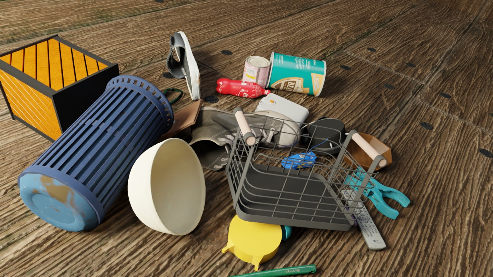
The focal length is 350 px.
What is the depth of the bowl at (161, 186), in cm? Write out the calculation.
Opposite edges: (169, 138), (169, 234)
Physical size across the line of sight ≈ 15.2 cm
Size in pixels = 234 − 138 = 96 px
Depth = focal length × physical size / size in pixels = 350 × 15.2 / 96 = 55.4 cm
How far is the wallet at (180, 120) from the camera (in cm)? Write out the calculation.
Opposite edges: (157, 142), (202, 100)
Physical size across the line of sight ≈ 12.7 cm
Size in pixels = √((202 − 157)² + (142 − 100)²) = 62 px
Depth = focal length × physical size / size in pixels = 350 × 12.7 / 62 = 71.7 cm
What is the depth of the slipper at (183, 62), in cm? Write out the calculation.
Opposite edges: (172, 34), (196, 100)
Physical size across the line of sight ≈ 18.3 cm
Size in pixels = √((196 − 172)² + (100 − 34)²) = 70 px
Depth = focal length × physical size / size in pixels = 350 × 18.3 / 70 = 91.5 cm
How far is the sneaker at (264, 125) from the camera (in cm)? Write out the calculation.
Opposite edges: (191, 132), (299, 140)
Physical size across the line of sight ≈ 22.0 cm
Size in pixels = √((299 − 191)² + (140 − 132)²) = 108 px
Depth = focal length × physical size / size in pixels = 350 × 22.0 / 108 = 71.3 cm
